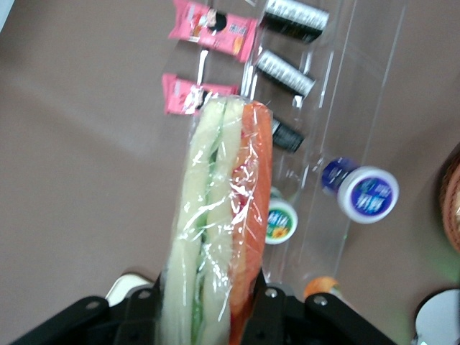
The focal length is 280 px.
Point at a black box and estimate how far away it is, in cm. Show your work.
Position in the image: (287, 73)
Edges: (260, 57), (310, 91)
Apparent span = √((310 − 260)² + (91 − 57)²) = 60 px
Physical span ≈ 7.3 cm
Depth = focal length × physical span ÷ apparent span = 280 × 7.3 ÷ 60 = 34.1 cm
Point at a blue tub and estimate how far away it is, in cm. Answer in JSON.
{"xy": [361, 192], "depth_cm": 27.8}
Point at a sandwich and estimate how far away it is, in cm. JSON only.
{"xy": [223, 230], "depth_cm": 13.1}
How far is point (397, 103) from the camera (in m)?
0.485
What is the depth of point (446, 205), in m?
0.476
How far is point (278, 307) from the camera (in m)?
0.097
